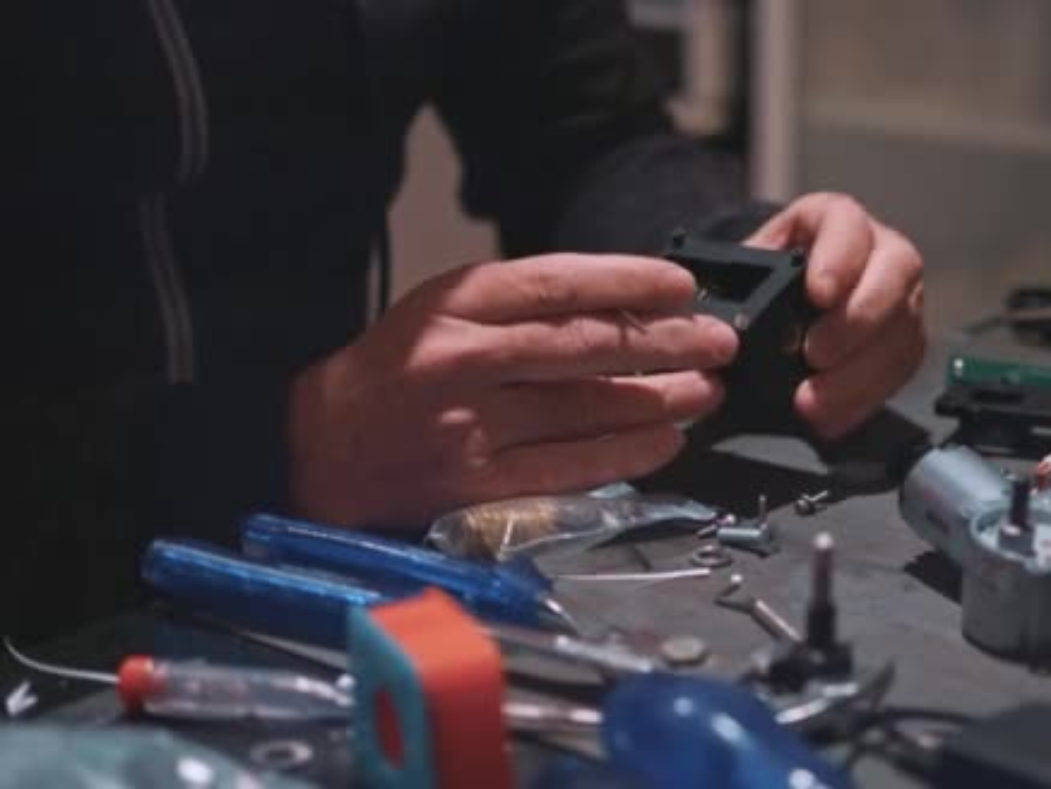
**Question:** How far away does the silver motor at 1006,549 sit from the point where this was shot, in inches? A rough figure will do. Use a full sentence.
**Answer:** In camera coordinates, the silver motor at 1006,549 has a depth of 31 in.

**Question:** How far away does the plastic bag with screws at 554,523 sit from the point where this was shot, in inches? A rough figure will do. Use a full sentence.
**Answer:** In camera coordinates, the plastic bag with screws at 554,523 has a depth of 34 in.

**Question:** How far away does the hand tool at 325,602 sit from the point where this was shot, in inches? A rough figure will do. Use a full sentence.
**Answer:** In camera coordinates, the hand tool at 325,602 has a depth of 31 in.

